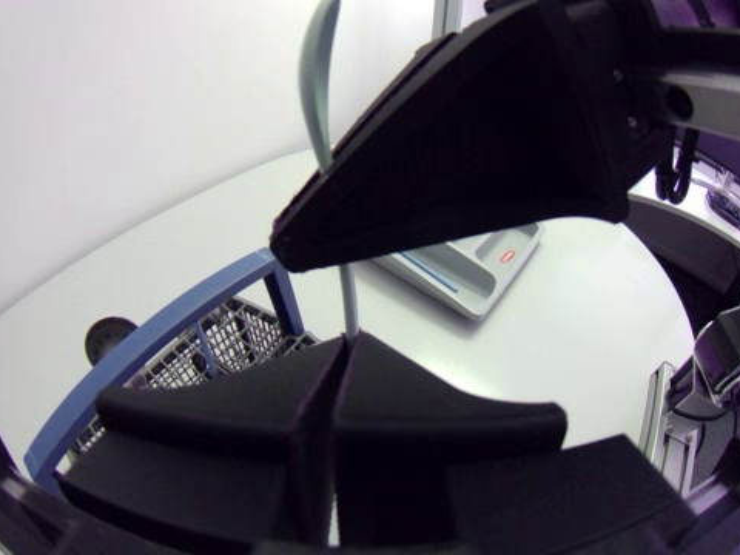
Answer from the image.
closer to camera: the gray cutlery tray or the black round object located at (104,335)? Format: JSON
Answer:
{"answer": "black round object"}
